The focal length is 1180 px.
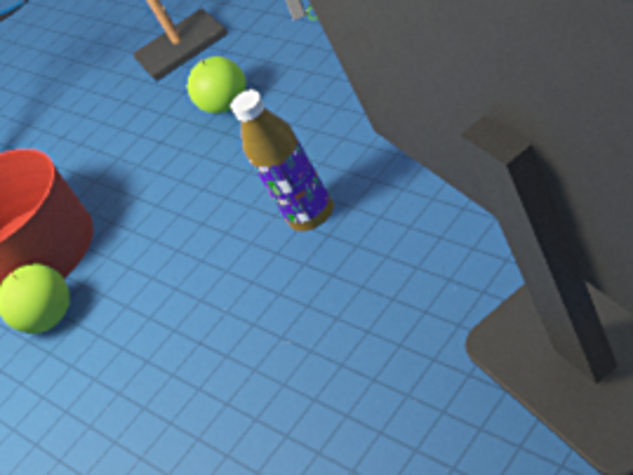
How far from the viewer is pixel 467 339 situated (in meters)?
1.09

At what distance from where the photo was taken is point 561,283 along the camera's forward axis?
91.3 centimetres

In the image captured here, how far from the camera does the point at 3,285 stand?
1.32 meters

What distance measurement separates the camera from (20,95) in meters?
1.73

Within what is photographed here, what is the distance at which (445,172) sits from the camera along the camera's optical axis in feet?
3.45

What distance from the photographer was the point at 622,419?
96.6 centimetres

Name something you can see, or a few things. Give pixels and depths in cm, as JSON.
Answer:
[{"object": "monitor", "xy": [584, 163], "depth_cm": 77.3}, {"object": "bottle", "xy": [283, 165], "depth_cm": 122.4}]

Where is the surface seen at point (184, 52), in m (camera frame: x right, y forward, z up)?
(-0.179, 1.609, 0.251)

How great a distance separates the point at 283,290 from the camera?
4.078 ft

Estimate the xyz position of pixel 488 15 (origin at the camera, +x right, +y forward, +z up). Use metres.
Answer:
(0.110, 0.742, 0.142)

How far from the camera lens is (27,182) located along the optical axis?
1483 mm
